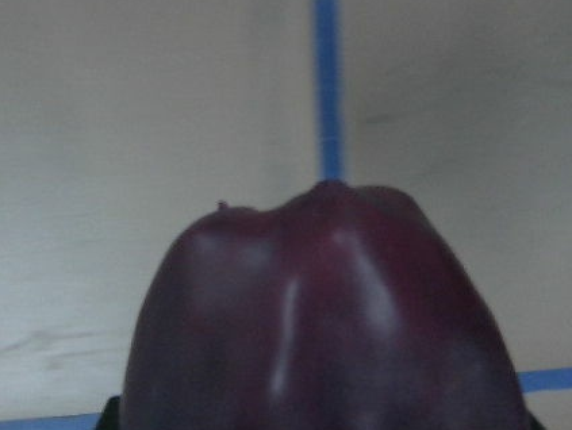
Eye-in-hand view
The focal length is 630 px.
Which of these two is further from the camera: point (327,277), point (333,130)? point (333,130)
how far apart point (327,277) and point (231,70)
Use m. Number only. 0.132
dist point (331,162) to point (215,245), in m? Number only. 0.116
Out of point (215,245) and point (106,171), which is closer in? point (215,245)
